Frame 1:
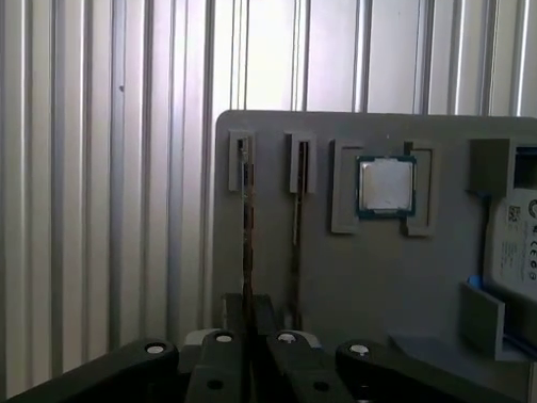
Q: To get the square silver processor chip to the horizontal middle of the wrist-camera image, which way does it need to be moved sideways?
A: left
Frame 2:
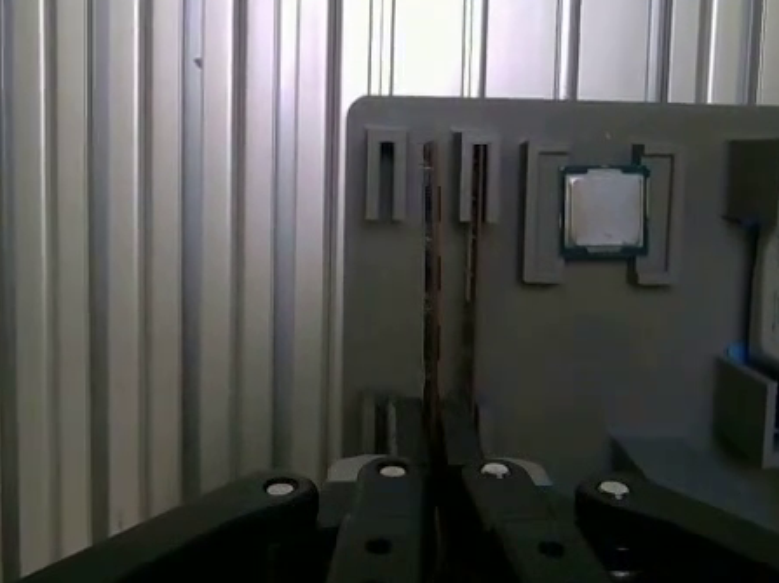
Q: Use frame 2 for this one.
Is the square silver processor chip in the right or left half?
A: right
